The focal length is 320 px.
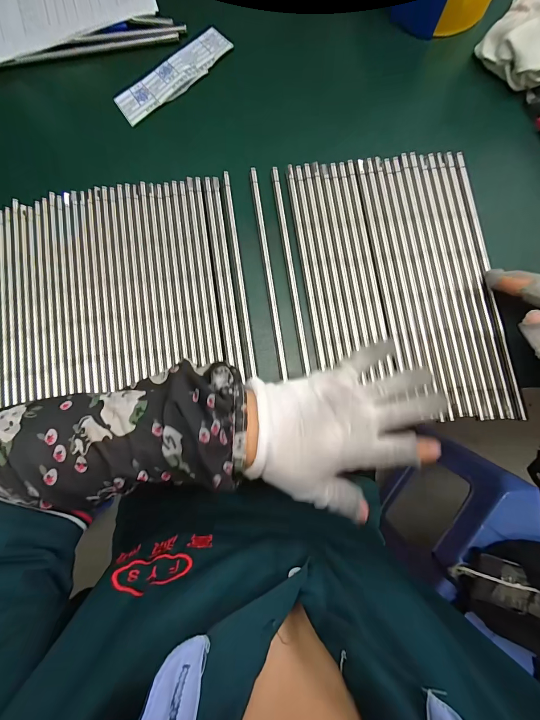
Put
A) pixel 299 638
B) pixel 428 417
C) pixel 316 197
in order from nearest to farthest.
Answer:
pixel 299 638 < pixel 428 417 < pixel 316 197

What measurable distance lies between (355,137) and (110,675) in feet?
1.465

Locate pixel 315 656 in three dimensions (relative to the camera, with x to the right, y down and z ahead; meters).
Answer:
(0.025, 0.166, 0.178)

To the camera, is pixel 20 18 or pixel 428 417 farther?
pixel 20 18

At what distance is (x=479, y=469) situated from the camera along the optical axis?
0.591m

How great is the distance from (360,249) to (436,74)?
199mm

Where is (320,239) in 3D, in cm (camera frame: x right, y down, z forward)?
(4.7, -11.3, 29.6)

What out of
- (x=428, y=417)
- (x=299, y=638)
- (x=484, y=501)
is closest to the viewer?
(x=299, y=638)

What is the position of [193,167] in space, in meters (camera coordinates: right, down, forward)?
(-0.076, -0.191, 0.315)

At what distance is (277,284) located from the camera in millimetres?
297

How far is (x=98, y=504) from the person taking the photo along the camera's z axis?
0.705 ft

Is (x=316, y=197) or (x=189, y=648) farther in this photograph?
(x=316, y=197)

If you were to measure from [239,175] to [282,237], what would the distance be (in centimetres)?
7.7

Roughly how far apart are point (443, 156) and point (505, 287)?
0.468 ft

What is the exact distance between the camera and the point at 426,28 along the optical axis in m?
0.304

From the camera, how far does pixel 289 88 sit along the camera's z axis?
0.331m

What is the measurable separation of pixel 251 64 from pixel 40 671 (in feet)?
1.595

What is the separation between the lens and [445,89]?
312mm

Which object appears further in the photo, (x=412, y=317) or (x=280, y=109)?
(x=280, y=109)

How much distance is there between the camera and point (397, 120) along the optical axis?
32.5 cm

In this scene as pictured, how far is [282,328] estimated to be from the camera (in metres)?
0.296

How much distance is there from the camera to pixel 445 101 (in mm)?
313

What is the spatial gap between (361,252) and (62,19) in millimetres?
413
